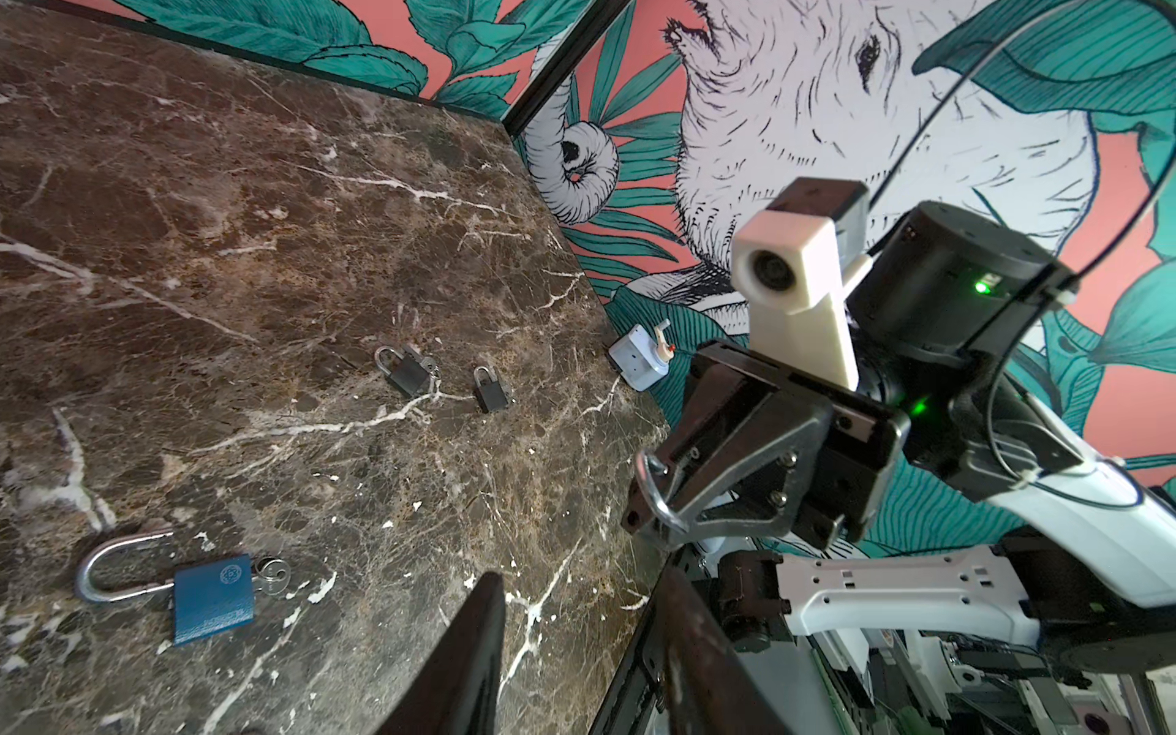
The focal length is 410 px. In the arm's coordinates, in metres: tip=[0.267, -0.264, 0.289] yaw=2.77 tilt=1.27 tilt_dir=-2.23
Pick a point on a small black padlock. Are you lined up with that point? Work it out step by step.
Small black padlock: at (487, 391)
Spot straight below the gripper: (253, 675)
Offset right in the image ≈ 0.118 m
Offset up in the image ≈ 0.241 m
Image right, in the arm's axes = (cos(yaw), sin(yaw)) = (cos(2.77), sin(2.77)) = (-0.932, 0.363)
Image up, in the arm's axes = (-sin(yaw), cos(yaw)) = (-0.363, -0.932)
Move = offset right × image right + offset up × image up = 0.118 × (-0.932, 0.363) + 0.241 × (-0.363, -0.932) = (-0.197, -0.182) m
Goal = tip + move = (0.267, -0.264) + (-0.197, -0.182) = (0.070, -0.446) m
Length of the move = √((-0.197)² + (-0.182)²) = 0.268 m
Lined up (within 0.02 m)? 0.268 ≥ 0.02, so no
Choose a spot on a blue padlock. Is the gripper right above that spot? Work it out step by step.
Blue padlock: at (214, 588)
Spot straight below the gripper: (253, 675)
Offset right in the image ≈ -0.040 m
Offset up in the image ≈ 0.036 m
Image right, in the arm's axes = (cos(yaw), sin(yaw)) = (cos(2.77), sin(2.77)) = (-0.932, 0.363)
Image up, in the arm's axes = (-sin(yaw), cos(yaw)) = (-0.363, -0.932)
Move = offset right × image right + offset up × image up = -0.040 × (-0.932, 0.363) + 0.036 × (-0.363, -0.932) = (0.024, -0.048) m
Goal = tip + move = (0.267, -0.264) + (0.024, -0.048) = (0.291, -0.312) m
Length of the move = √(0.024² + (-0.048)²) = 0.054 m
Lined up (within 0.02 m)? 0.054 ≥ 0.02, so no
